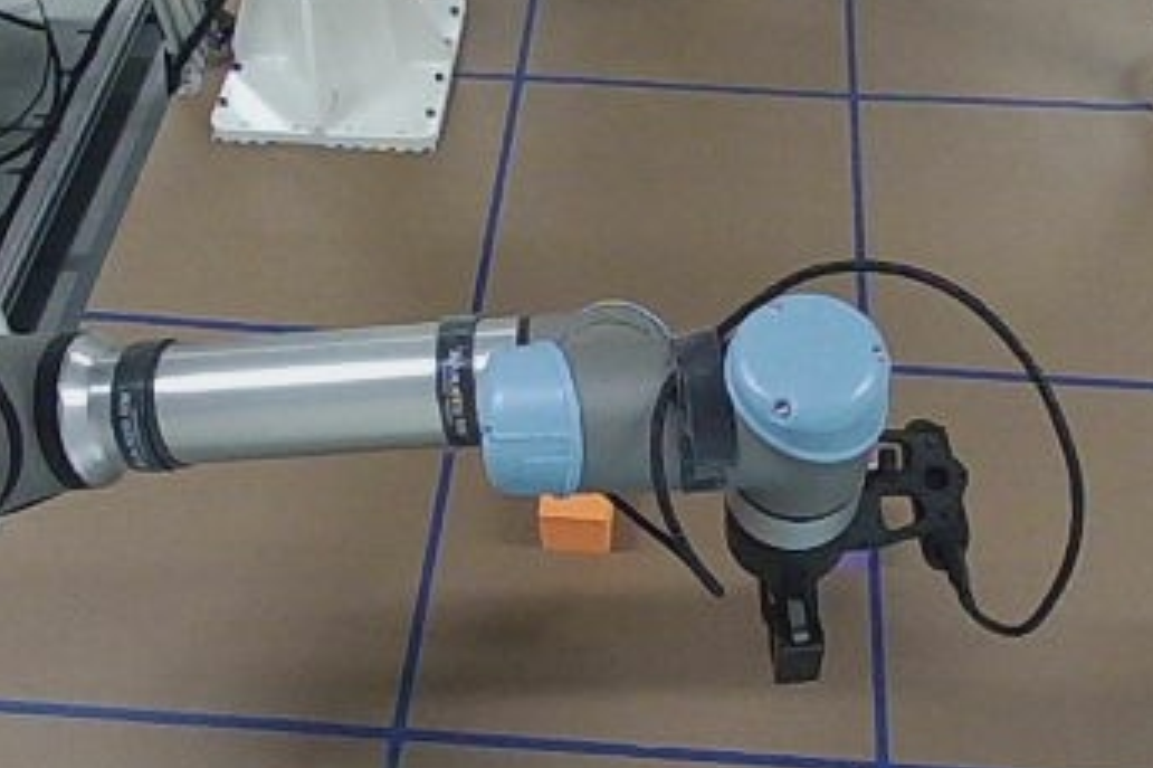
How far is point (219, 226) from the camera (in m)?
1.34
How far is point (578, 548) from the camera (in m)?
1.11
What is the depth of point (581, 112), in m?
1.44
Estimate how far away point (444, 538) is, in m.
1.12
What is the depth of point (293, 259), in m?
1.31
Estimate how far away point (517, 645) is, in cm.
106.4
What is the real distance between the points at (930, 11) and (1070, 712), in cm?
91.1
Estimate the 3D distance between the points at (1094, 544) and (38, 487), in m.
0.87
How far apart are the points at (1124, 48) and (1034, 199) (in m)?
0.30
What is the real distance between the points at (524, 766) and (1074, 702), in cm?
46.1
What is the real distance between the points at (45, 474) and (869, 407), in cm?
47.8
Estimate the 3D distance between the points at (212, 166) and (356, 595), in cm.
57.5
